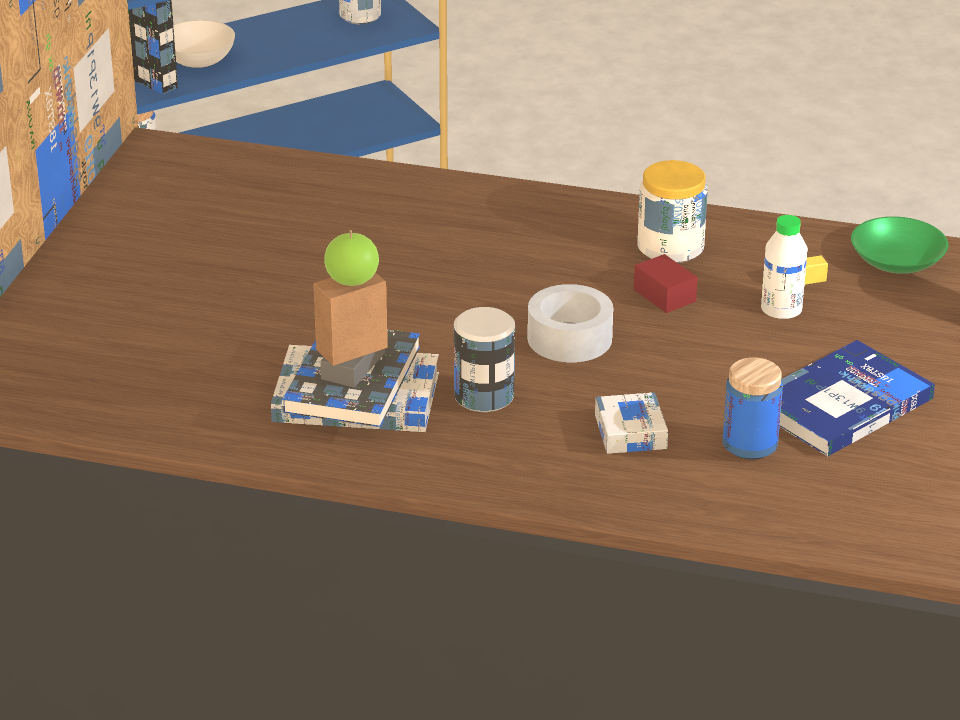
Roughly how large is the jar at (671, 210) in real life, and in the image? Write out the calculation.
Physical size ≈ 12.8 cm
Edges: (669, 256), (675, 160)
Size in the image = sqrt((675 - 669)^2 + (256 - 160)^2) = 96 px
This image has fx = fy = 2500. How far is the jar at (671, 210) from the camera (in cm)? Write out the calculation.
Depth = focal length * physical size / size in the image = 2500 * 12.8 / 96 = 333.3 cm
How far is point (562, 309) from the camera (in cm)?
319.7
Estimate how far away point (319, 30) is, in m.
4.51
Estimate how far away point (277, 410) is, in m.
3.02
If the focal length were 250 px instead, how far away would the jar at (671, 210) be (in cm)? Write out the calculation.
Depth = focal length * physical size / size in the image = 250 * 12.8 / 96 = 33.3 cm
